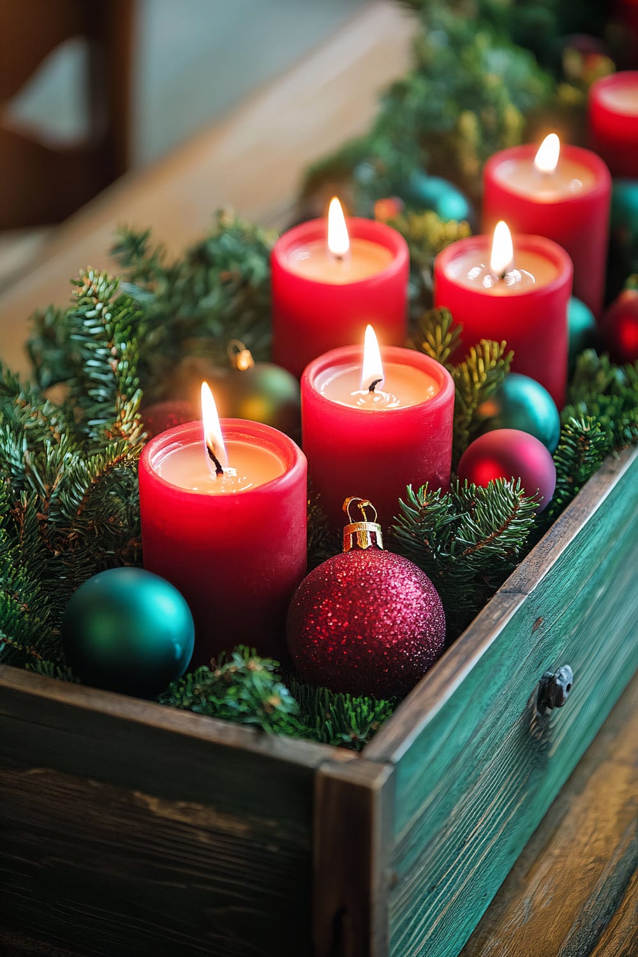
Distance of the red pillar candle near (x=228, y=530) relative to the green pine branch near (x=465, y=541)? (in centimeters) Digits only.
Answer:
11.0
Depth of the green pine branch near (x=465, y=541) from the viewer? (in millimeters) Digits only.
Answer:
785
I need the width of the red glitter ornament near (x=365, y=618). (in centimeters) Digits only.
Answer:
6.5
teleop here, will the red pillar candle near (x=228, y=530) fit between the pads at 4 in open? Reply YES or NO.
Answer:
YES
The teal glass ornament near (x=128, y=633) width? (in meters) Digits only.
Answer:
0.055
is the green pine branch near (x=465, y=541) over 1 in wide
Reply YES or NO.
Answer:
YES
